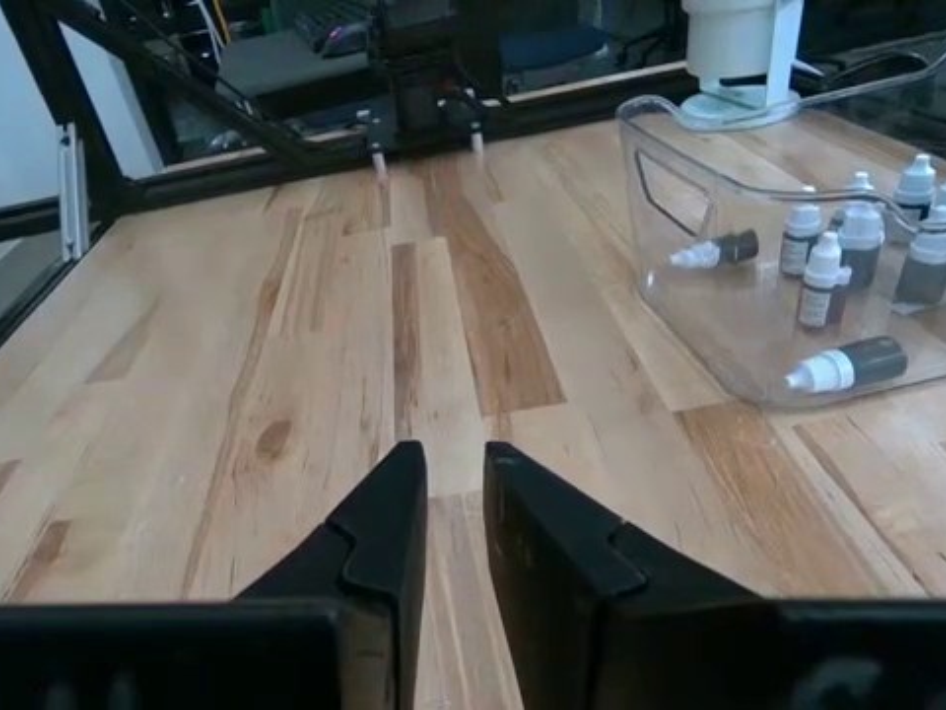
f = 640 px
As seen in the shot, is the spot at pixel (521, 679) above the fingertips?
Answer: no
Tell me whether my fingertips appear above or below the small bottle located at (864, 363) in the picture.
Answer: below
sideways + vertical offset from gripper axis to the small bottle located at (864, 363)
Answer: right by 19.5 cm, then down by 4.4 cm
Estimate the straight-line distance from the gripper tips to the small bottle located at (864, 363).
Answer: about 25.8 cm
